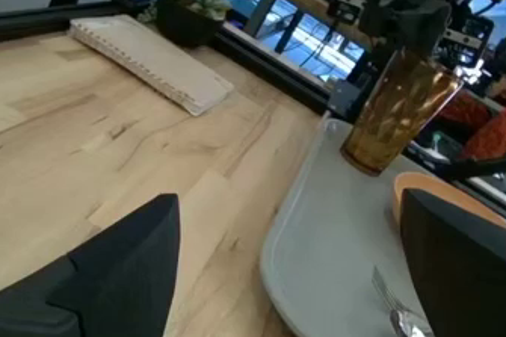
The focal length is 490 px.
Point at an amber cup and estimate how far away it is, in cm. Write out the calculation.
Position in the image: (417, 85)
Opposite edges: (368, 173), (431, 62)
Size in pixels = sqrt((431 - 368)**2 + (173 - 62)**2) = 128 px
Physical size ~ 16.4 cm
Distance = focal length * physical size / size in pixels = 490 * 16.4 / 128 = 62.8 cm
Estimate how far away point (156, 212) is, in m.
0.09
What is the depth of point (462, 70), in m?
0.57
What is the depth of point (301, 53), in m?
3.41
